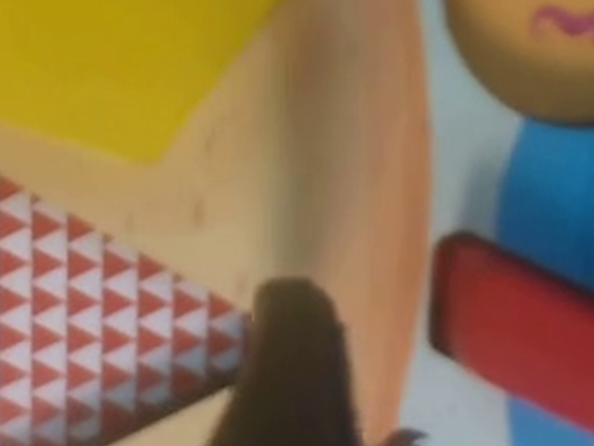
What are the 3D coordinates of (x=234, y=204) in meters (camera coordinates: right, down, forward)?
(-0.006, -0.002, 0.130)

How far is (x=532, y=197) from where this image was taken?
0.133 m

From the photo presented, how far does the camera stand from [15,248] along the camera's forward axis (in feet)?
0.438

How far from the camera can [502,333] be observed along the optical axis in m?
0.130

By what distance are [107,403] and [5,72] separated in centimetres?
3.7

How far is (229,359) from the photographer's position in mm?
138

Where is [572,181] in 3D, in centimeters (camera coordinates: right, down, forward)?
(2.5, -0.4, 13.3)

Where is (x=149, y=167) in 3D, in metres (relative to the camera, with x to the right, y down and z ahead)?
(-0.014, -0.005, 0.128)

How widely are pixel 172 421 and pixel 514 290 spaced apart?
3.5 cm

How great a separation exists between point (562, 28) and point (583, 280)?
0.078ft

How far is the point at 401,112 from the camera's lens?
5.11 inches

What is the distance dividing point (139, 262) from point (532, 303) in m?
0.037

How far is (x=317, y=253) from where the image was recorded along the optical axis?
0.435 feet

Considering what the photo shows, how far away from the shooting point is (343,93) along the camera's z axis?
0.129 meters

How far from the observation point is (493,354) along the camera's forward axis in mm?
130

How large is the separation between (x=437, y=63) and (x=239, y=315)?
0.031 meters

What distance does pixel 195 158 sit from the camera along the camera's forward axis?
128 mm
